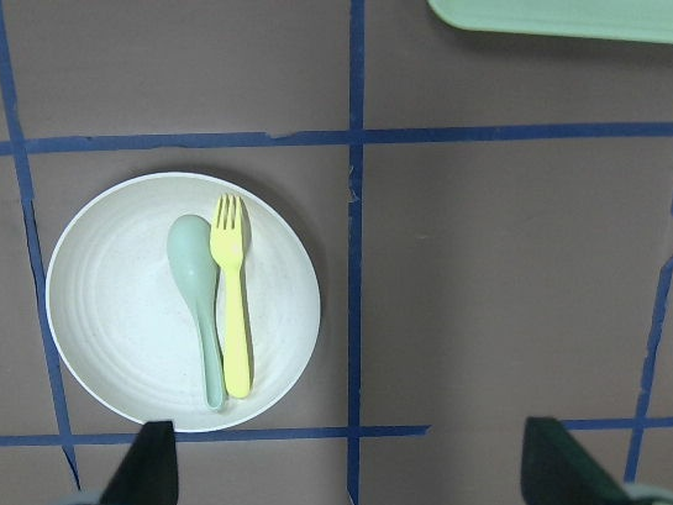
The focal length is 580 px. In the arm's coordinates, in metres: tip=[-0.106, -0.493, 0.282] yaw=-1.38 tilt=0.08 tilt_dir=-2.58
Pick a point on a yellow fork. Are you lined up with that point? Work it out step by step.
Yellow fork: at (226, 241)
Going straight down, the gripper lands at: (318, 239)
Offset right in the picture ≈ -0.066 m
Offset up in the picture ≈ 0.005 m
Picture right, in the arm's axes = (cos(yaw), sin(yaw)) = (cos(-1.38), sin(-1.38)) = (0.190, -0.982)
Picture up, in the arm's axes = (-sin(yaw), cos(yaw)) = (0.982, 0.190)
Move = offset right * picture right + offset up * picture up = -0.066 * (0.190, -0.982) + 0.005 * (0.982, 0.190) = (-0.008, 0.066) m
Goal = tip + move = (-0.106, -0.493) + (-0.008, 0.066) = (-0.114, -0.427) m
Distance to move = sqrt((-0.008)^2 + 0.066^2) = 0.066 m
Lined up (within 0.02 m)? 0.066 >= 0.02, so no
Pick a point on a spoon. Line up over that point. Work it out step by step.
Spoon: at (195, 272)
Going straight down, the gripper lands at: (318, 239)
Offset right in the picture ≈ -0.091 m
Offset up in the picture ≈ -0.019 m
Picture right, in the arm's axes = (cos(yaw), sin(yaw)) = (cos(-1.38), sin(-1.38)) = (0.190, -0.982)
Picture up, in the arm's axes = (-sin(yaw), cos(yaw)) = (0.982, 0.190)
Move = offset right * picture right + offset up * picture up = -0.091 * (0.190, -0.982) + (-0.019) * (0.982, 0.190) = (-0.036, 0.086) m
Goal = tip + move = (-0.106, -0.493) + (-0.036, 0.086) = (-0.142, -0.407) m
Distance to move = sqrt((-0.036)^2 + 0.086^2) = 0.093 m
Lined up before moving (within 0.02 m)? 0.093 >= 0.02, so no
